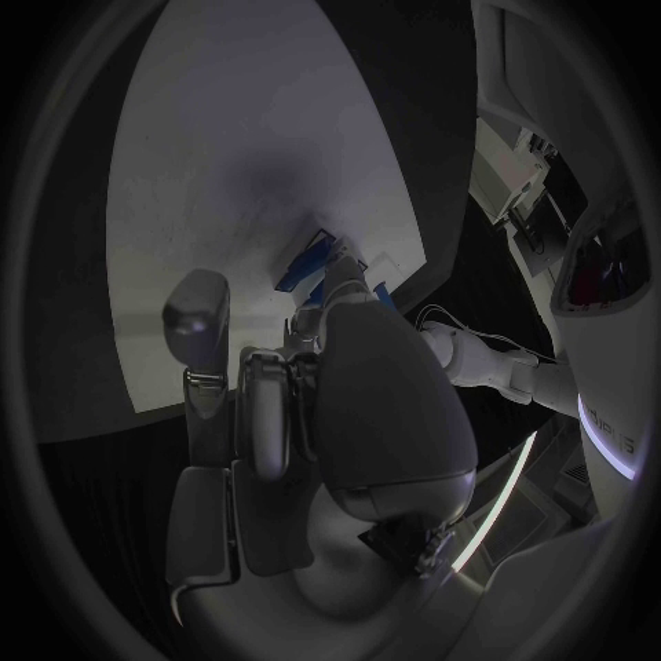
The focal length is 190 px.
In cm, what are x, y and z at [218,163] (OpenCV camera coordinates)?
(-4.9, -6.0, 6.2)

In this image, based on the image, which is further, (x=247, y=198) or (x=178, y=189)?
(x=247, y=198)

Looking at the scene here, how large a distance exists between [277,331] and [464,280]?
1.226m

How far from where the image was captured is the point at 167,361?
0.135m

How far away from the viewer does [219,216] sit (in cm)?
8.3

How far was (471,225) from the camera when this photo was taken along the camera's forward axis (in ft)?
2.928

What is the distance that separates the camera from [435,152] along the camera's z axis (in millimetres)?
117

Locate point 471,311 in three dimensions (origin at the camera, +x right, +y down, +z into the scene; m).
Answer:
(0.927, -0.095, 0.966)

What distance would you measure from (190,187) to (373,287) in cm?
24.3

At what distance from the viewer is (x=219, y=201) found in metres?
0.077

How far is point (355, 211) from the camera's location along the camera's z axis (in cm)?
13.6

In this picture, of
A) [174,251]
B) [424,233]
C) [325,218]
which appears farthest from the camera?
[424,233]

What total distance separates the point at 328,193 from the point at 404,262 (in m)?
0.198

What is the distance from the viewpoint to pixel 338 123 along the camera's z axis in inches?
2.92

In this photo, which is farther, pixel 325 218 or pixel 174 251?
pixel 325 218

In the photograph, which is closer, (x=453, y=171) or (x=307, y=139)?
(x=307, y=139)

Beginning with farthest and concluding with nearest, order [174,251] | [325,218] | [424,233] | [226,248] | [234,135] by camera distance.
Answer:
[424,233] → [325,218] → [226,248] → [174,251] → [234,135]

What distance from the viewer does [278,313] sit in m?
0.196

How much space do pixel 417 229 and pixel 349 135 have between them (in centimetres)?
16.7

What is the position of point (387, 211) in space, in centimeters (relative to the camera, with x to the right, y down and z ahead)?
(5.8, -8.9, 15.4)

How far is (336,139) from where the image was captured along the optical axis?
82 millimetres

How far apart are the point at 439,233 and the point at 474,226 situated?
3.477 feet

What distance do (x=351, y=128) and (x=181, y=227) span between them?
102 millimetres
